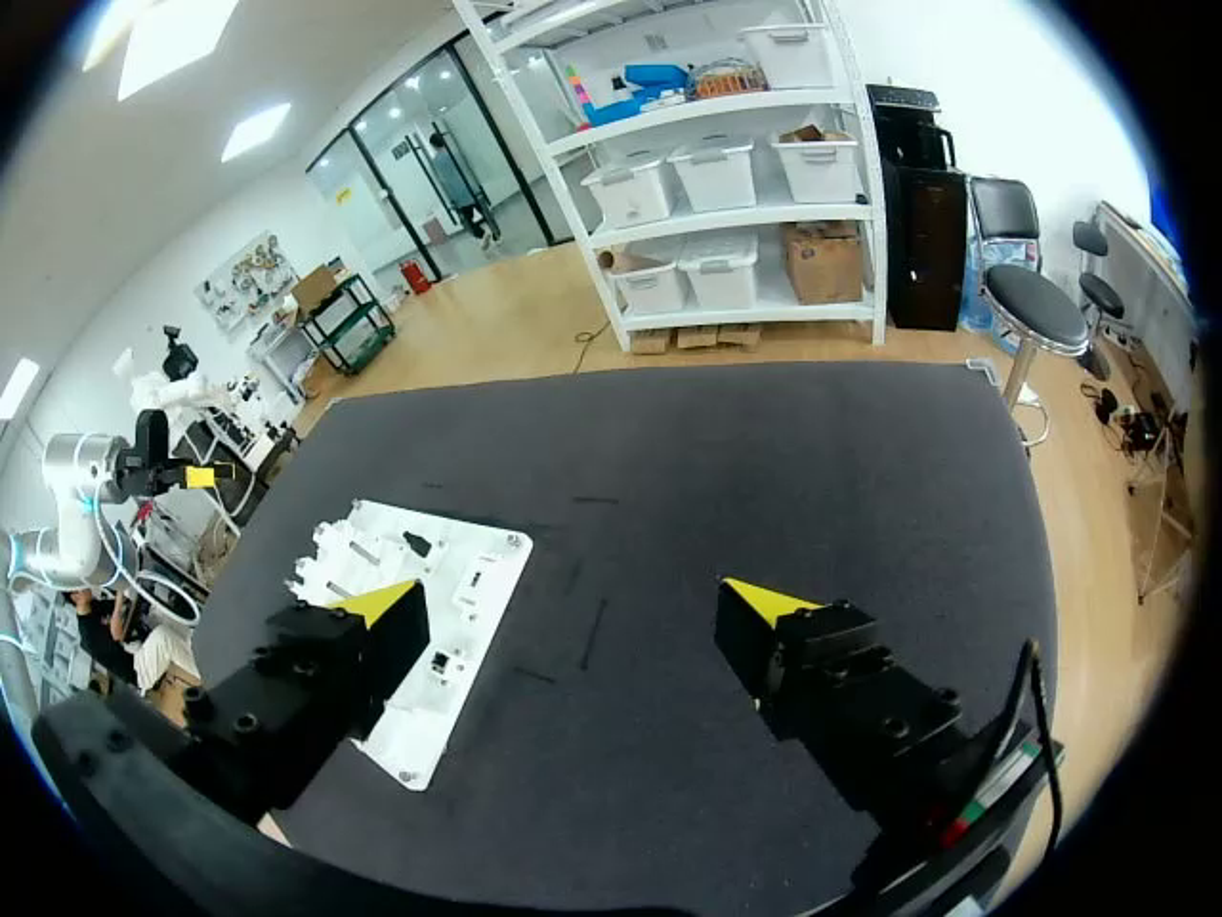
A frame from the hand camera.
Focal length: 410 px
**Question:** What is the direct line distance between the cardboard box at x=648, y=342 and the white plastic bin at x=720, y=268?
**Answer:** approximately 18.3 inches

